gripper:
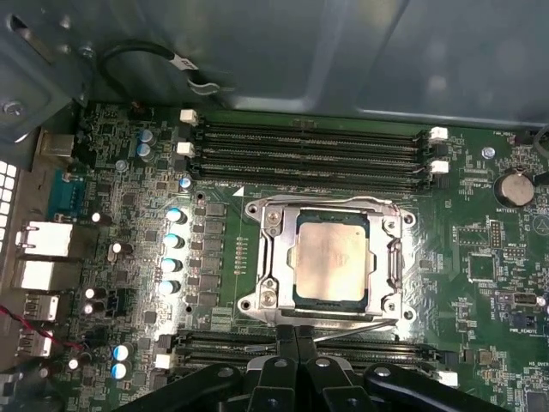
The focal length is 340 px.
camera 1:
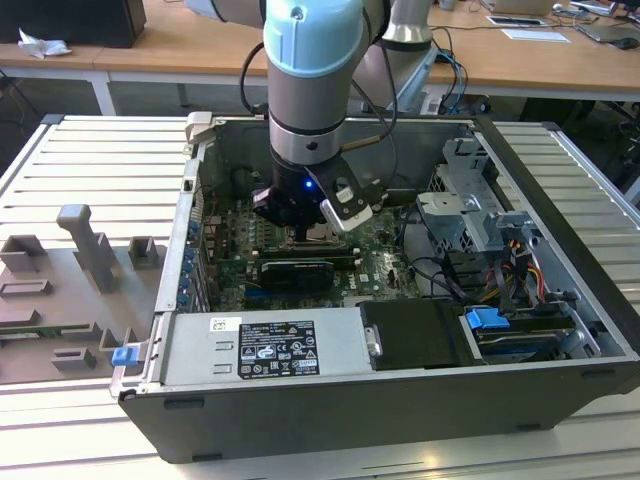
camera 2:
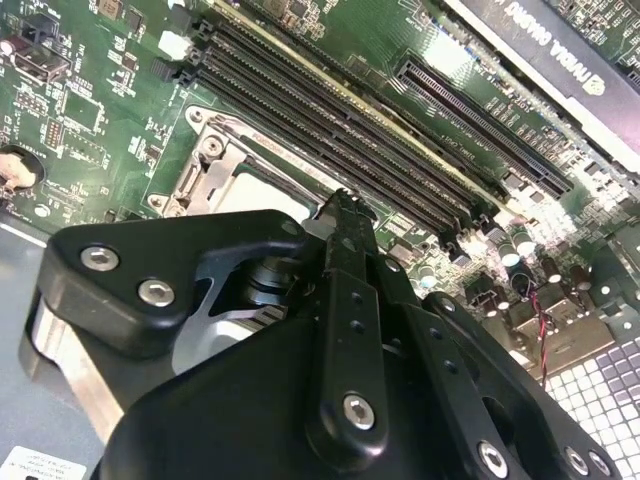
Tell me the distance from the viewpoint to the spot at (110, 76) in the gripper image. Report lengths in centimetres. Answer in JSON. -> {"value_cm": 17.6}
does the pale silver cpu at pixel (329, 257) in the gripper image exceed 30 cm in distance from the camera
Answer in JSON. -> {"value": false}
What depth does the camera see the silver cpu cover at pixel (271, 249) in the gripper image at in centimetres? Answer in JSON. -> {"value_cm": 19.6}
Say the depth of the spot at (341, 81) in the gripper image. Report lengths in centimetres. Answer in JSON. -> {"value_cm": 18.1}
